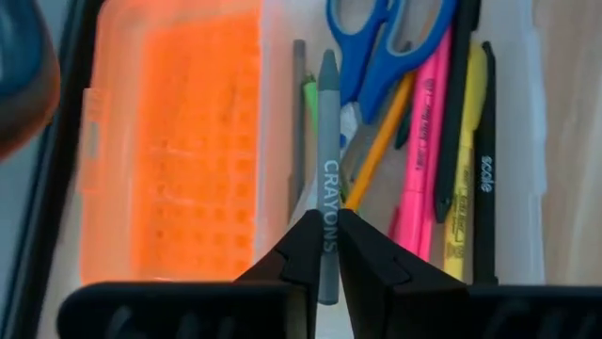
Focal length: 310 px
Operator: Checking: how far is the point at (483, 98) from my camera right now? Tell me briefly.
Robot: 15.7 cm or so.
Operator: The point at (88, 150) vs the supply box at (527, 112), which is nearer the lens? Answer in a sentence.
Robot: The nearer one is the supply box at (527, 112).
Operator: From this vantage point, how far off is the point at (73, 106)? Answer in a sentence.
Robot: That's 27.1 cm.
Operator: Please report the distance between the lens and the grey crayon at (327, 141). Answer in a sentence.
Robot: I'd estimate 9.8 cm.
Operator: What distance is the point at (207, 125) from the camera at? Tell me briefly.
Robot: Close to 22.8 cm.
